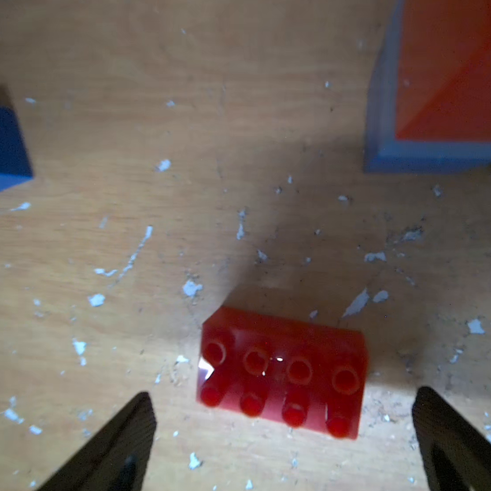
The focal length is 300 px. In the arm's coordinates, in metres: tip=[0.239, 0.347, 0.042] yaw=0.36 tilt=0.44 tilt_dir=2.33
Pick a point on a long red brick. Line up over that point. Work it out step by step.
Long red brick: at (283, 372)
Where the gripper would land: (285, 381)
Gap right in the image ≈ -0.001 m
Gap up in the image ≈ 0.004 m
Image right, in the arm's axes = (cos(yaw), sin(yaw)) = (cos(0.36), sin(0.36)) = (0.936, 0.352)
Image up, in the arm's axes = (-sin(yaw), cos(yaw)) = (-0.352, 0.936)
Move = gap right × image right + gap up × image up = -0.001 × (0.936, 0.352) + 0.004 × (-0.352, 0.936) = (-0.002, 0.003) m
Target = tip + move = (0.239, 0.347) + (-0.002, 0.003) = (0.237, 0.350) m
Distance to move = √((-0.002)² + 0.003²) = 0.004 m
Lined up to begin with (within 0.02 m)? 0.004 < 0.02, so yes
